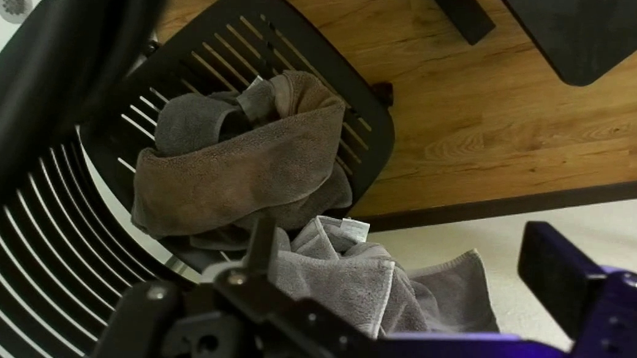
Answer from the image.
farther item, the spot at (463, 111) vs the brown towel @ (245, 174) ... spot at (463, 111)
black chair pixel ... (378, 149)
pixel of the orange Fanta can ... Orange Fanta can not found.
